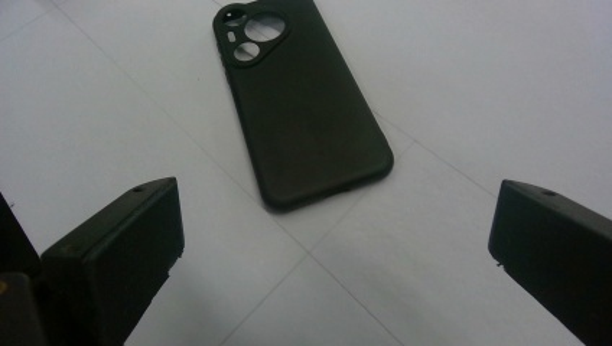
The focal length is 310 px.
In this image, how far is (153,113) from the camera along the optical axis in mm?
215

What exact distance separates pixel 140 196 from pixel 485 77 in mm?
214

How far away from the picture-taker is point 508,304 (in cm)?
15.1

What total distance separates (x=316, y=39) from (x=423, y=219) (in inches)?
5.45

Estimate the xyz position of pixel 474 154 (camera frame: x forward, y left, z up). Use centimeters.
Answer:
(18.3, -9.9, 1.0)

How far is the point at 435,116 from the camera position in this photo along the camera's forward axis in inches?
7.71

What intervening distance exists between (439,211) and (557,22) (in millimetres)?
169

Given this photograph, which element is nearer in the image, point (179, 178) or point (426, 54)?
point (179, 178)

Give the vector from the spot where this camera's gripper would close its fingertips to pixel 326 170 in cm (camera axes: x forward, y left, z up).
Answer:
(6.5, -0.3, 0.8)

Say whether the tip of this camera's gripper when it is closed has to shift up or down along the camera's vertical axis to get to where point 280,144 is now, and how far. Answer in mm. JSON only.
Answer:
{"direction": "up", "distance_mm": 23}

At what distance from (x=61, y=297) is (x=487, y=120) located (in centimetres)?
21.3

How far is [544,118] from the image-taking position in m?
0.19

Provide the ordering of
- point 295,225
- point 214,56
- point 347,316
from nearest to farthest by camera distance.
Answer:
point 347,316, point 295,225, point 214,56

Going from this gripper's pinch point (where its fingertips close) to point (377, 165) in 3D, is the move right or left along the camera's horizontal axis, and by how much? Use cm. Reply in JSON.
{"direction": "right", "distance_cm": 3.2}

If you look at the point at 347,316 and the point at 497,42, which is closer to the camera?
the point at 347,316

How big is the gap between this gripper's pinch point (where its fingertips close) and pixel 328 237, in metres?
0.07

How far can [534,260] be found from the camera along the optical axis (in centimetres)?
7.9

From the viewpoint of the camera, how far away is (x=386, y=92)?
0.675 feet

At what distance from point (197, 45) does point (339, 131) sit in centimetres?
13.5

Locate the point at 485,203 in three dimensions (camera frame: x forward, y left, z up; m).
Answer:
(0.171, -0.099, -0.017)

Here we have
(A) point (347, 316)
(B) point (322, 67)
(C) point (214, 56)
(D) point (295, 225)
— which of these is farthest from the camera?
(C) point (214, 56)

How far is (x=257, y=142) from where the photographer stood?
0.19 m

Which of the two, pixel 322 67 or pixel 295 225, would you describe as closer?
pixel 295 225

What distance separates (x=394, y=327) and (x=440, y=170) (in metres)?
0.09

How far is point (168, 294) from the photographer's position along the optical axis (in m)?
0.17

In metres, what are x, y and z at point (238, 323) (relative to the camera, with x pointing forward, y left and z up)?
(0.159, 0.034, -0.077)

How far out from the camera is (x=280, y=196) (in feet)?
0.57
